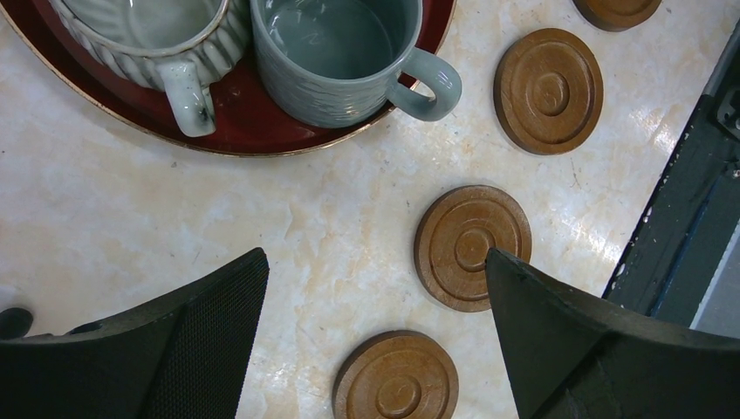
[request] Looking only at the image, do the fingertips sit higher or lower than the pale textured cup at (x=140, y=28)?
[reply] Lower
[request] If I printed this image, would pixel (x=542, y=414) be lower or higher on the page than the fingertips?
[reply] Lower
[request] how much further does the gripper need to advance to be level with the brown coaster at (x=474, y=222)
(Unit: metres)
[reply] Roughly 0.118 metres
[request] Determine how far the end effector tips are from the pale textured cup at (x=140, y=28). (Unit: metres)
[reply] Roughly 0.227 metres
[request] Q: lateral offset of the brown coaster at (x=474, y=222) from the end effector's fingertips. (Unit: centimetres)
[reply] 8.3 centimetres right
